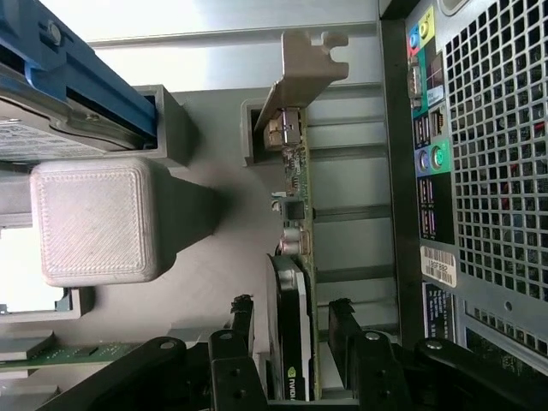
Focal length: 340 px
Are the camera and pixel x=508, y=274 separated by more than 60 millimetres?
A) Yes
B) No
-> A)
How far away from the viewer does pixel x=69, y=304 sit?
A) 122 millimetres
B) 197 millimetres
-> B)
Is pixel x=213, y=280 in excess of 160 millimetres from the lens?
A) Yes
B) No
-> A)
